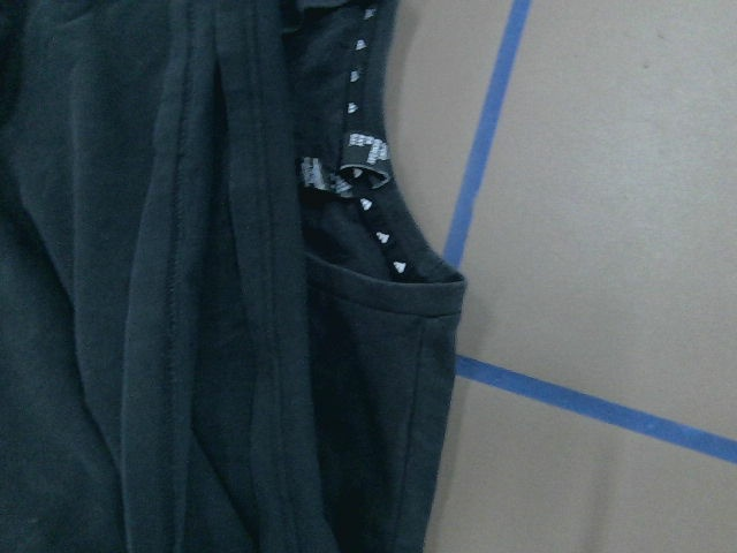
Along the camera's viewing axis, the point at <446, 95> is 29 centimeters out.
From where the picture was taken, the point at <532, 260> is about 27 centimeters away.
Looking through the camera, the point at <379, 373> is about 24 centimeters away.
